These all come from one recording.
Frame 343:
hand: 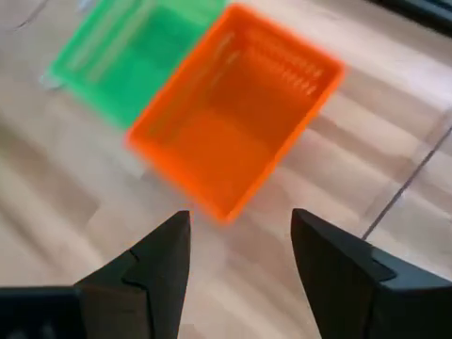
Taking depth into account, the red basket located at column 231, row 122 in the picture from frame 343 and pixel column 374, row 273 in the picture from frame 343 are 0.256 meters apart.
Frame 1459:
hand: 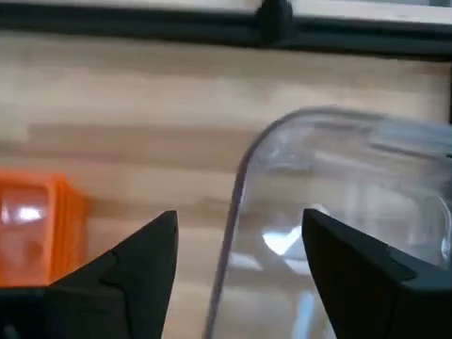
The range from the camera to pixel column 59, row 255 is 0.191 meters.
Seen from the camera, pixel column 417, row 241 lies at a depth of 0.243 meters.
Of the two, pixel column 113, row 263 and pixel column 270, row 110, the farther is pixel column 270, row 110.
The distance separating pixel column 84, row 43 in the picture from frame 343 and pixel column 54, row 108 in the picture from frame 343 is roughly 0.089 meters.
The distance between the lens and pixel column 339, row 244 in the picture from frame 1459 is 0.081 meters.
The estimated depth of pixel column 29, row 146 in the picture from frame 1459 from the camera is 0.238 meters.
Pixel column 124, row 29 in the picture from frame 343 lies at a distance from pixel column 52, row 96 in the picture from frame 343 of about 0.118 meters.
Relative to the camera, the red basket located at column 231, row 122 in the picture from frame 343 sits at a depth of 0.308 meters.
